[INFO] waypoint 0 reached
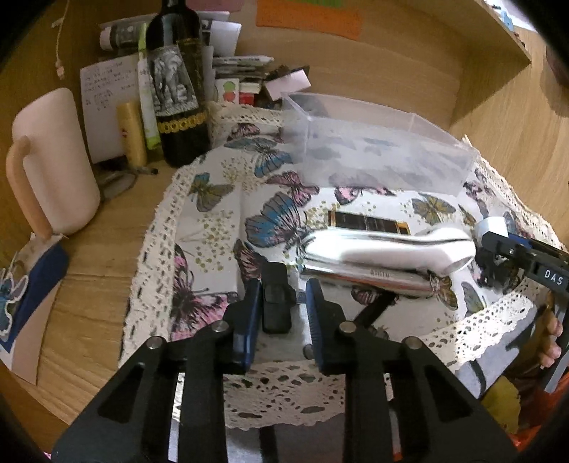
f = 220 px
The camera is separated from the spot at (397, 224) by 176 millimeters.
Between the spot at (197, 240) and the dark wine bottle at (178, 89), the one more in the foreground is the spot at (197, 240).
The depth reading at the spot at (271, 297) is 116 millimeters.
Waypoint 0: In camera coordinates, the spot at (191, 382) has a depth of 47 millimeters.
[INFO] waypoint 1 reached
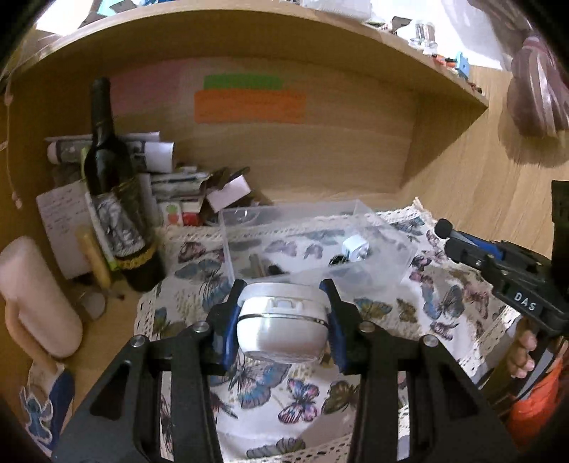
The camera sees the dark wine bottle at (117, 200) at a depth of 193 millimeters.
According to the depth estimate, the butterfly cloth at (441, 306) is 270 millimeters from the camera.
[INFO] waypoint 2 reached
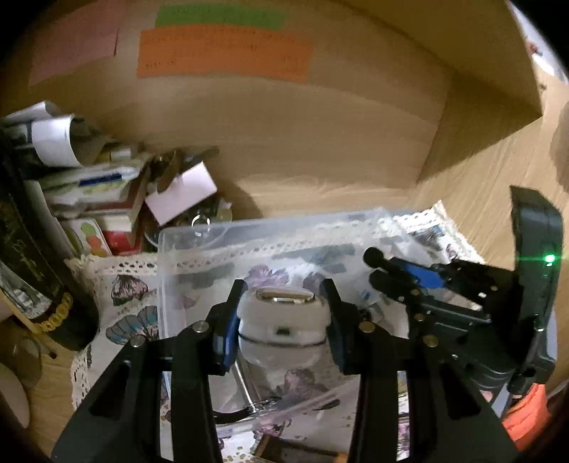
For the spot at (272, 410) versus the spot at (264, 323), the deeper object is the spot at (272, 410).
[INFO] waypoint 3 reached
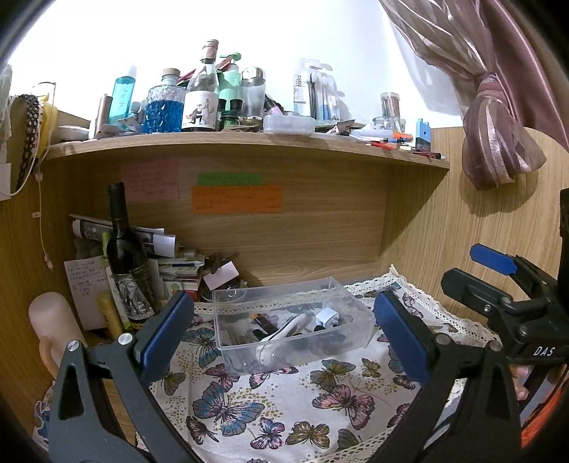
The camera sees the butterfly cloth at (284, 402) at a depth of 235 millimeters.
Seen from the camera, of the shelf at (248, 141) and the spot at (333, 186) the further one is the spot at (333, 186).
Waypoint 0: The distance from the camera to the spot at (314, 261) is 137 millimeters.
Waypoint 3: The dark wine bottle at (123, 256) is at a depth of 261 millimeters.
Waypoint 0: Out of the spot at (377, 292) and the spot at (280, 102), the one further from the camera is the spot at (280, 102).
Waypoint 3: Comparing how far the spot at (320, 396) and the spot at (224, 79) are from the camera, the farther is the spot at (224, 79).
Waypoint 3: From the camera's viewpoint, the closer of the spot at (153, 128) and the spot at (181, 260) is the spot at (153, 128).
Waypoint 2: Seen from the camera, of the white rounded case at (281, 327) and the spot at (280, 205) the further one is the spot at (280, 205).
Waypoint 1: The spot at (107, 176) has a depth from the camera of 178 millimeters.
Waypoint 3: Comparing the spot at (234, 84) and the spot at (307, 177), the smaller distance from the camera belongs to the spot at (234, 84).
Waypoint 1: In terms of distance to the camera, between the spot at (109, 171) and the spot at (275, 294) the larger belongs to the spot at (109, 171).
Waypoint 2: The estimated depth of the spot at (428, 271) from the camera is 156 millimeters.
